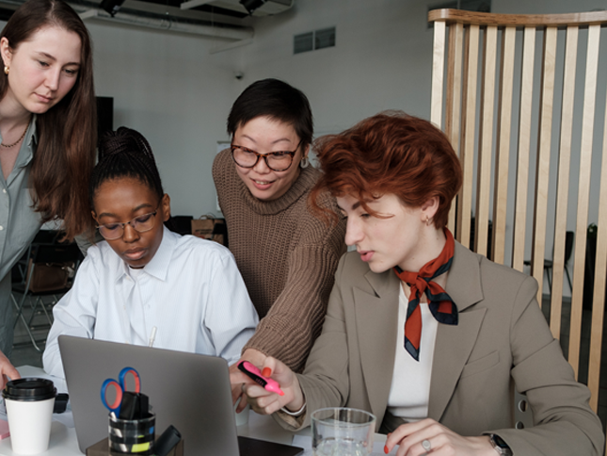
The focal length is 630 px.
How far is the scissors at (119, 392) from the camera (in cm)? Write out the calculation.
Edge pixels: (136, 370), (105, 406)
Physical size parallel to the image plane ≈ 7.0 cm
Size in pixels = sqrt((136 - 105)^2 + (406 - 370)^2) = 48 px
Distance from the camera = focal length * physical size / size in pixels = 630 * 7.0 / 48 = 91.9 cm
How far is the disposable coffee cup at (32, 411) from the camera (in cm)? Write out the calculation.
Edge pixels: (29, 377), (29, 454)
Physical size parallel to the image plane ≈ 14.5 cm
Size in pixels = 454 - 377 = 77 px
Distance from the camera = focal length * physical size / size in pixels = 630 * 14.5 / 77 = 118.6 cm
